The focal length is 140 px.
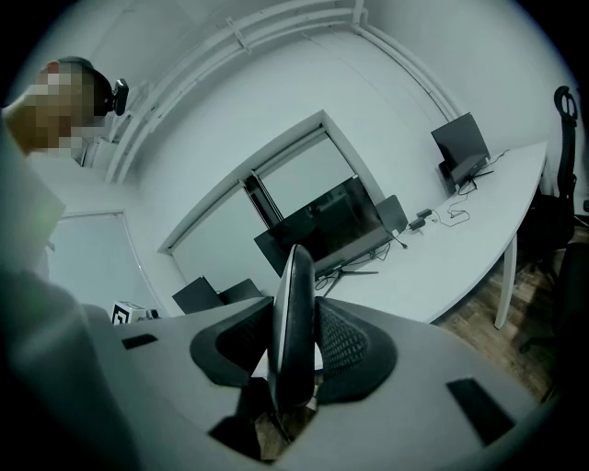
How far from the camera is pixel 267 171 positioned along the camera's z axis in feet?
3.507

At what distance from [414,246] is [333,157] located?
0.825 metres

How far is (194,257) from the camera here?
1.249m

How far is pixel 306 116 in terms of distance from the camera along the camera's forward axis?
789 mm

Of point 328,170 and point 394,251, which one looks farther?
point 328,170

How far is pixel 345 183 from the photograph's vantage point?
1.906ft

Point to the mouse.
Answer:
(290,276)

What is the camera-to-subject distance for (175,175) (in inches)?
40.05

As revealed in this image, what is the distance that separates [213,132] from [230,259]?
1.110 meters

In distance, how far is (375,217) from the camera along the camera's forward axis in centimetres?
59.8

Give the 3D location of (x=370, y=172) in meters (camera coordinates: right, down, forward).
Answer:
(0.480, -0.387, 0.785)

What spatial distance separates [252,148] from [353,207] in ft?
2.610

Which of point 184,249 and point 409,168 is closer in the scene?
point 409,168

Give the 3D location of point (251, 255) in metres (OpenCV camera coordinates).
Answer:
(-0.365, 0.187, 1.134)

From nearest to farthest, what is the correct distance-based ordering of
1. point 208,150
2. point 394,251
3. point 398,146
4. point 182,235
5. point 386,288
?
1. point 386,288
2. point 394,251
3. point 398,146
4. point 208,150
5. point 182,235

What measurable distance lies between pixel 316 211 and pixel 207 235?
3.541ft

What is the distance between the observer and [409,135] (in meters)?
0.695

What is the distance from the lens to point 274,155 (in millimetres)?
1020
